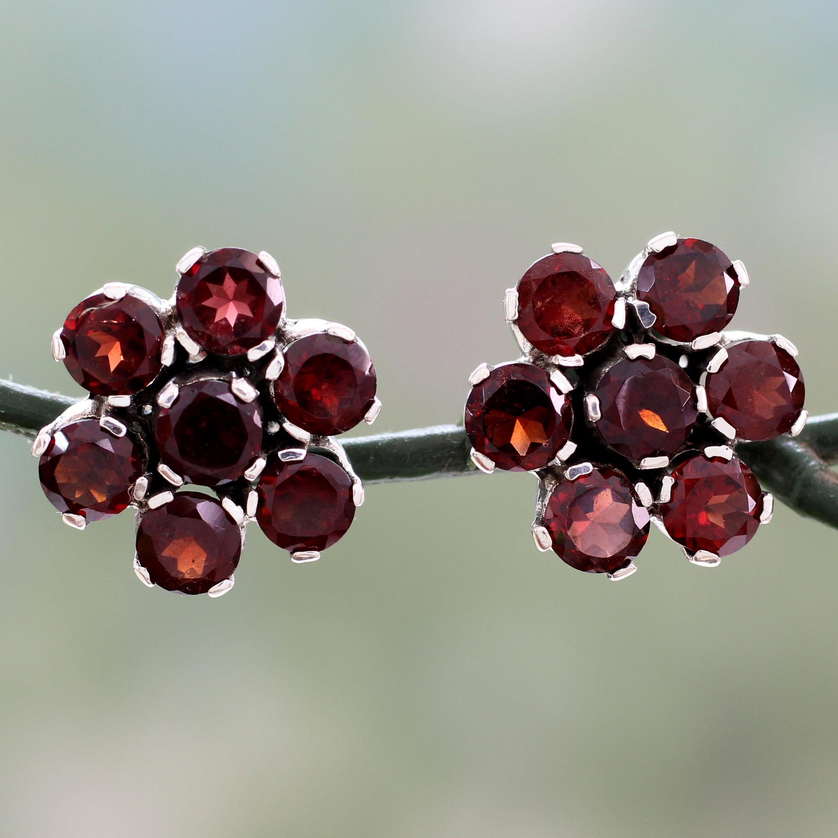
Width-wise, the garnet stud earring at 208,420 comes in at 15 mm.
Between the faceted gemstone at 208,433 and the red garnet gemstone at 518,417, the distance is 15 mm.
The distance from the camera to the garnet stud earring at 208,420 is 64 mm.
In this image, the depth of the red garnet gemstone at 518,417 is roughly 65 mm.
